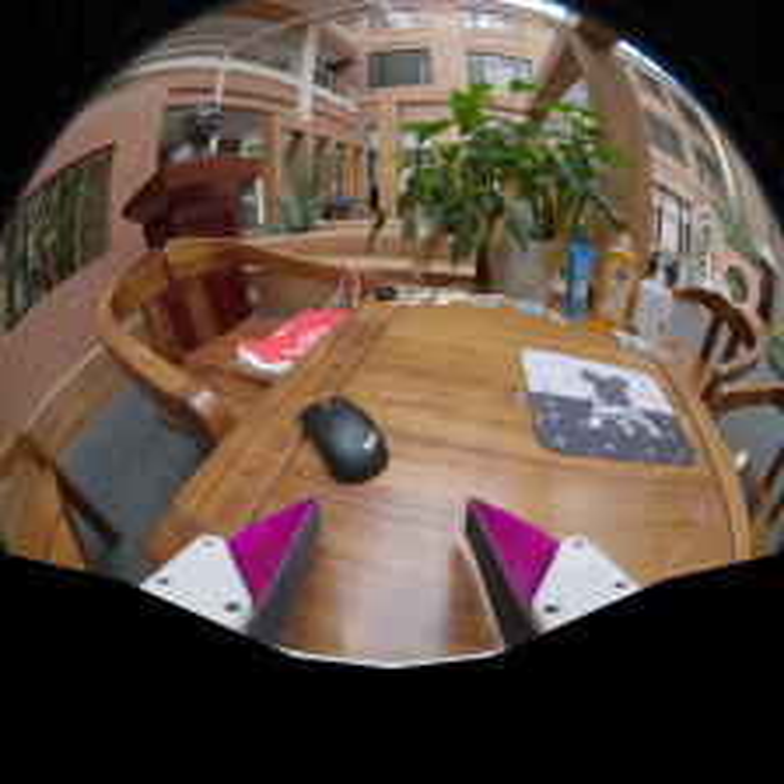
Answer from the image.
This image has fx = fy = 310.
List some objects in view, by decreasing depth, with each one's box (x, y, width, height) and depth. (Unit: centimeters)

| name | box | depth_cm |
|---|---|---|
| wooden podium | [122, 154, 140, 196] | 99.1 |
| red and white bag | [238, 273, 122, 109] | 60.4 |
| blue tube | [564, 242, 31, 80] | 47.3 |
| yellow bottle | [592, 231, 48, 98] | 44.0 |
| wooden chair | [98, 238, 248, 214] | 36.5 |
| mouse pad | [522, 350, 171, 116] | 31.5 |
| black computer mouse | [301, 396, 87, 87] | 24.7 |

